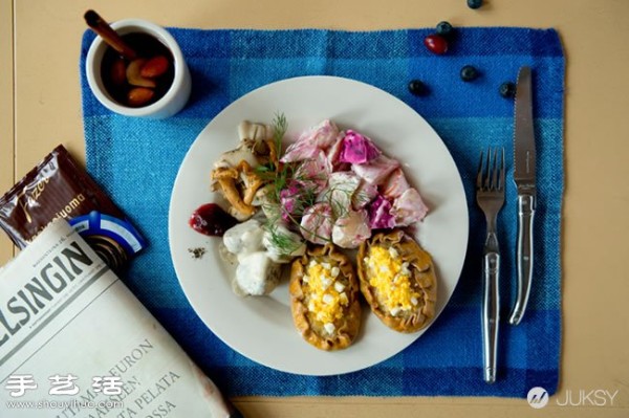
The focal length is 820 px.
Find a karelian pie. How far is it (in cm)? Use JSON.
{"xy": [325, 298], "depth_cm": 70.9}
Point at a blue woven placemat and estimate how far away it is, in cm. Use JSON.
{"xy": [450, 115], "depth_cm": 76.5}
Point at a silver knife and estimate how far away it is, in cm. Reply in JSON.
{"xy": [523, 191], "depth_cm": 75.3}
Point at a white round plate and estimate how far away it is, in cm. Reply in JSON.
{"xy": [274, 311], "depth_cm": 74.4}
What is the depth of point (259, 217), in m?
0.740
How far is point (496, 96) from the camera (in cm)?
76.5
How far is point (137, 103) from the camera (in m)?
0.715
